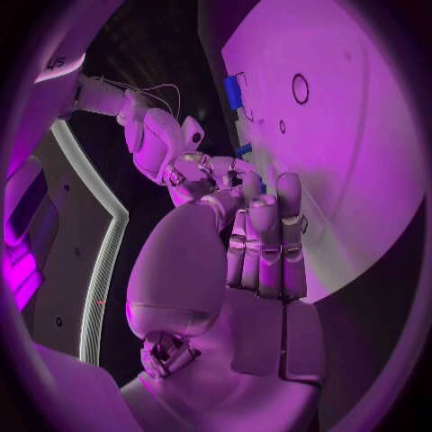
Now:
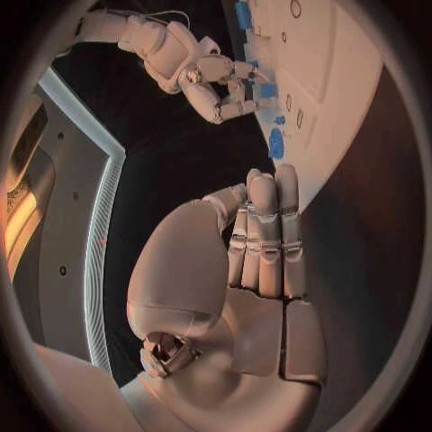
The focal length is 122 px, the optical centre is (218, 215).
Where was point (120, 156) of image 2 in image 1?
[123, 218]
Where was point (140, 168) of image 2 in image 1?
[143, 234]
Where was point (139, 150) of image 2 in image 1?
[142, 216]
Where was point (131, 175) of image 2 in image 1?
[134, 240]
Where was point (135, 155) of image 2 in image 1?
[138, 219]
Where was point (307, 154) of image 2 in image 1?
[312, 260]
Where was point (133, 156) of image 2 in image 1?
[136, 220]
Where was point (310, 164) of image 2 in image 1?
[316, 271]
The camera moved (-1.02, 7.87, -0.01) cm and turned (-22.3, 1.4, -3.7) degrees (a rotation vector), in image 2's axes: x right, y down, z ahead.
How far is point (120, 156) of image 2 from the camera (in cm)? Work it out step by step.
Same point in image 1: (123, 218)
Lens distortion: too large to triangulate
Depth ≈ 156.4 cm
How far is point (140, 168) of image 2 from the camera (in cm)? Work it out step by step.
Same point in image 1: (143, 234)
Lens distortion: too large to triangulate
Depth ≈ 131.1 cm
